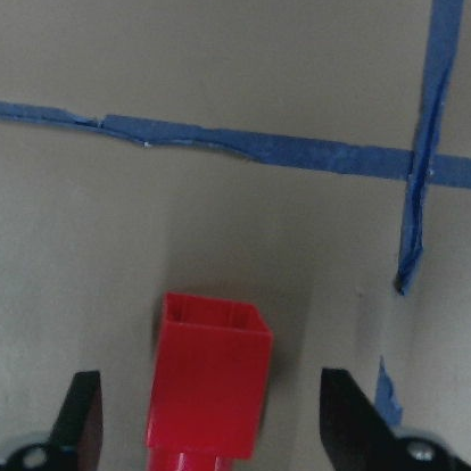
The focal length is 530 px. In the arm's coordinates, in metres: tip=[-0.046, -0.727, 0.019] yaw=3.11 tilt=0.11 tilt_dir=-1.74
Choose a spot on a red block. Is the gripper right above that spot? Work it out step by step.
Red block: at (211, 388)
Spot straight below the gripper: (209, 395)
Offset right in the picture: about 0.000 m
Offset up in the picture: about 0.007 m
Picture right, in the arm's axes = (cos(yaw), sin(yaw)) = (cos(3.11), sin(3.11)) = (-1.000, 0.032)
Picture up, in the arm's axes = (-sin(yaw), cos(yaw)) = (-0.032, -1.000)
Move = offset right * picture right + offset up * picture up = 0.000 * (-1.000, 0.032) + 0.007 * (-0.032, -1.000) = (0.000, -0.007) m
Goal = tip + move = (-0.046, -0.727) + (0.000, -0.007) = (-0.046, -0.734) m
Distance to move = sqrt(0.000^2 + (-0.007)^2) = 0.007 m
Lined up (within 0.02 m)? 0.007 < 0.02, so yes
